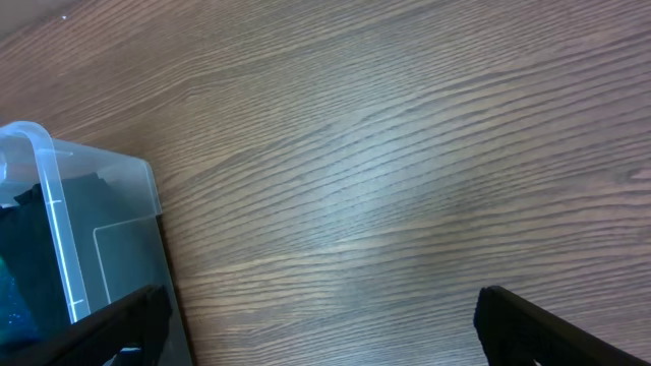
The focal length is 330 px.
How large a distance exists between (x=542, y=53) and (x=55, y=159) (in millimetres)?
432

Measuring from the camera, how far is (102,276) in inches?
11.14

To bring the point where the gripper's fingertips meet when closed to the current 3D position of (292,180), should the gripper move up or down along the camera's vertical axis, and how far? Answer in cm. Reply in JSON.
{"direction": "up", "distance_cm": 3.6}

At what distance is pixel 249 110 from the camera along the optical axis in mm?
366

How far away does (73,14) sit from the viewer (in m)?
0.424

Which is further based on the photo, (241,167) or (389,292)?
(241,167)

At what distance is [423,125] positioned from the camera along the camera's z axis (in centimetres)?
32.4

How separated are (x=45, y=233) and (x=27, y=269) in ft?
0.152

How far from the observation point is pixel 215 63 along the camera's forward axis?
37.7 centimetres

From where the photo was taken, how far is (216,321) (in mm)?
373

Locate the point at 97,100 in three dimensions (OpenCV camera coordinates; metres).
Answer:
(-0.286, -0.103, 0.414)

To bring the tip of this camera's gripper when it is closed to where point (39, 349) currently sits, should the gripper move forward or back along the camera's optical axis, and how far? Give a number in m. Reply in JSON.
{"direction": "back", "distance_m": 0.037}

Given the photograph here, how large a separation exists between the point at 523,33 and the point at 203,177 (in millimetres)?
358

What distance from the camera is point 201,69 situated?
0.381m

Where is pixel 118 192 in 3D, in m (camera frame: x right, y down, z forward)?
(-0.206, 0.011, 0.331)

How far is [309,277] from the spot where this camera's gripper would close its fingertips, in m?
0.263

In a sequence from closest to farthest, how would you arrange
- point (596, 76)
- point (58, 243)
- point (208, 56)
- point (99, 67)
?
point (58, 243) < point (596, 76) < point (208, 56) < point (99, 67)

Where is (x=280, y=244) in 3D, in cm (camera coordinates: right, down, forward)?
(-4.6, 6.8, 35.6)

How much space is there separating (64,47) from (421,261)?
514mm

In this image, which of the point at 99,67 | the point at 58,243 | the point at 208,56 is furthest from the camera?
the point at 99,67

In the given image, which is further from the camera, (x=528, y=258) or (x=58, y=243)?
(x=528, y=258)

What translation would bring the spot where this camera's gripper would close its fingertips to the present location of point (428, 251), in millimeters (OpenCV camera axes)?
(104, 34, 227)

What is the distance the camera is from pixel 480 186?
312 millimetres

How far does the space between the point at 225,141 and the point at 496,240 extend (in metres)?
0.298

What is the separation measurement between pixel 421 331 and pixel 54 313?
36.6cm

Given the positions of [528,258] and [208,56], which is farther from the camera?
[208,56]

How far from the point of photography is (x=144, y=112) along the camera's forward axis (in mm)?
398
